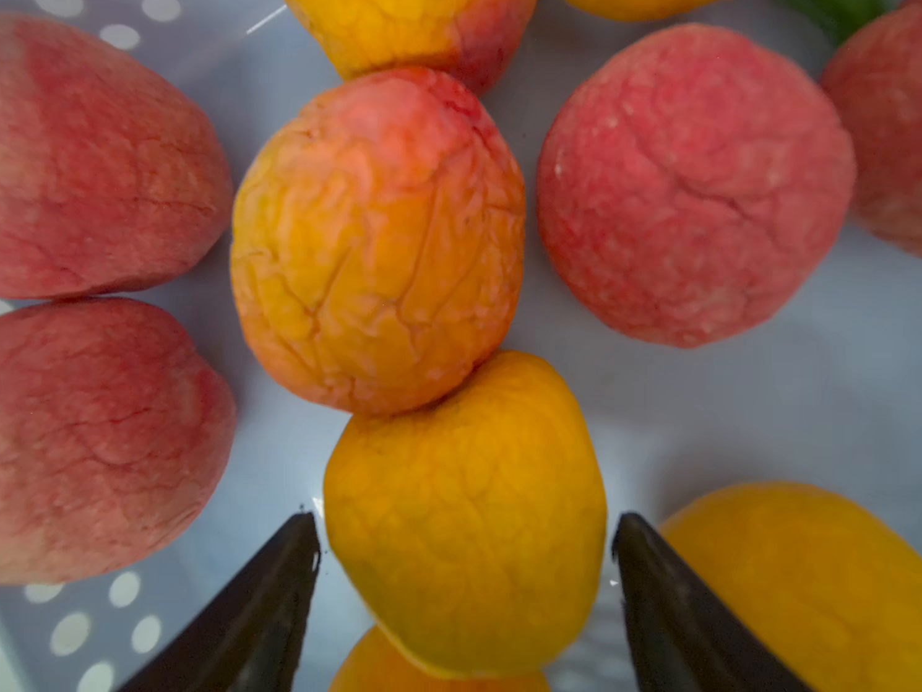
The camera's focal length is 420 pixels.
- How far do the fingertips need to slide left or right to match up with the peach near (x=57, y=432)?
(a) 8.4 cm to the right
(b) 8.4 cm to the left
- b
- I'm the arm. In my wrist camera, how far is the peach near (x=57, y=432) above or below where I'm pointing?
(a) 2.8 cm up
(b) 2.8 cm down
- a
